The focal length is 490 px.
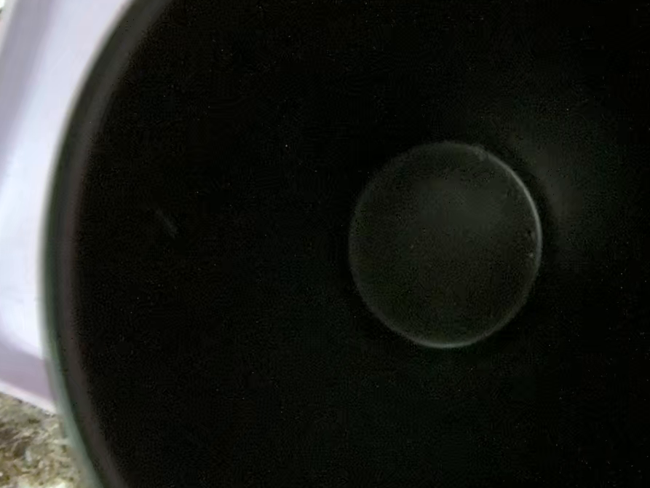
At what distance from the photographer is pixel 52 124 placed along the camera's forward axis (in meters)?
0.177

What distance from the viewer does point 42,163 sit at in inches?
7.05

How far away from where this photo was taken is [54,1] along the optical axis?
0.565 feet

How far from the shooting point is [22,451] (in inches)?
7.45
